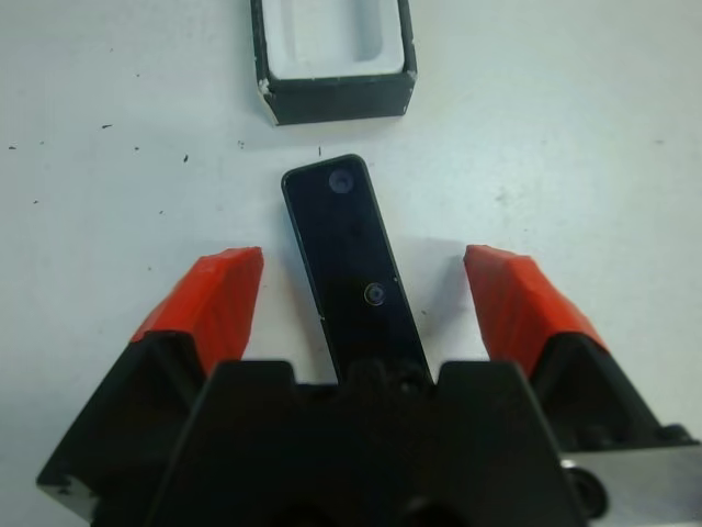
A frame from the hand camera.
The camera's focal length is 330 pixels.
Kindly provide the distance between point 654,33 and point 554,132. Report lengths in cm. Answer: 7.2cm
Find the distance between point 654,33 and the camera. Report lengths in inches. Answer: 5.5in
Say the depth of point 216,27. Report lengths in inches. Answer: 4.9in
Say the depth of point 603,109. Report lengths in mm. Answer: 136mm
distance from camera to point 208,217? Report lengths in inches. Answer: 4.8in
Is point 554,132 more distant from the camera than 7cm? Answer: Yes
